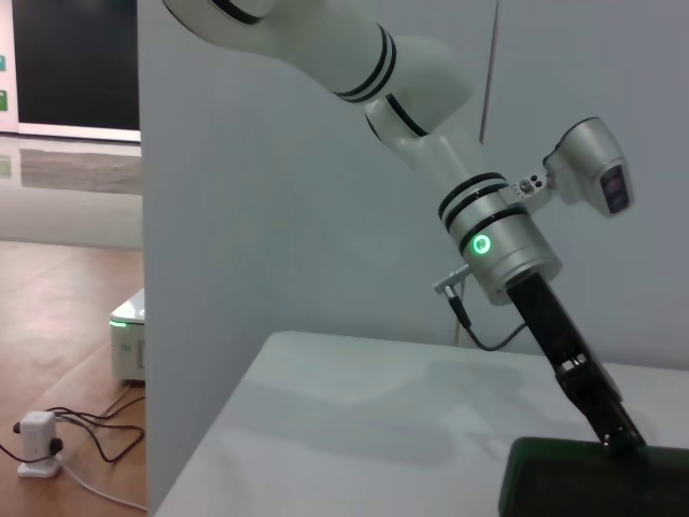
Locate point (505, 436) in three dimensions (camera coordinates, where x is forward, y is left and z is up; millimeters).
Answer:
(594, -139, -159)

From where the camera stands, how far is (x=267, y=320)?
82.6cm

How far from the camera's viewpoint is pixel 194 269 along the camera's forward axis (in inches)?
32.12

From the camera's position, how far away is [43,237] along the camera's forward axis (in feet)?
14.62

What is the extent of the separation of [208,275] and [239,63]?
25.9 cm

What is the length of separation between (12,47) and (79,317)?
4236 mm

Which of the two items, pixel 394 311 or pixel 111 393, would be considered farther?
pixel 111 393

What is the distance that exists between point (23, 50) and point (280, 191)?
6471mm

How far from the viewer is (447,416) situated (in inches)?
24.45

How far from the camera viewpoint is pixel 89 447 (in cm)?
206.0

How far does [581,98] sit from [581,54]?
0.05 m

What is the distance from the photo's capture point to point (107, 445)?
2074 millimetres

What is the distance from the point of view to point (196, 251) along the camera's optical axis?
31.83 inches

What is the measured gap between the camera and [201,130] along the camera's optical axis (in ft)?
2.51

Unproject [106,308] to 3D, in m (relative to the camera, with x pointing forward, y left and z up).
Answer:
(3.302, 1.235, -0.239)

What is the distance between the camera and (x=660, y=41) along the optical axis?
695mm

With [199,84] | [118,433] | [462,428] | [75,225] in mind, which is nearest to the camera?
[462,428]

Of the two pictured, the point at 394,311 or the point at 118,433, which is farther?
the point at 118,433

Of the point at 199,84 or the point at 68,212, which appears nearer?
the point at 199,84

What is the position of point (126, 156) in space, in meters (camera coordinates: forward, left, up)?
(6.614, 2.268, 1.052)

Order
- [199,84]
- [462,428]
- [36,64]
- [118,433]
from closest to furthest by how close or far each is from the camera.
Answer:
[462,428]
[199,84]
[118,433]
[36,64]

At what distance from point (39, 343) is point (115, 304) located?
1.932 feet

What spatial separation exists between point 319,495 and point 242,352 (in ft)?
1.26
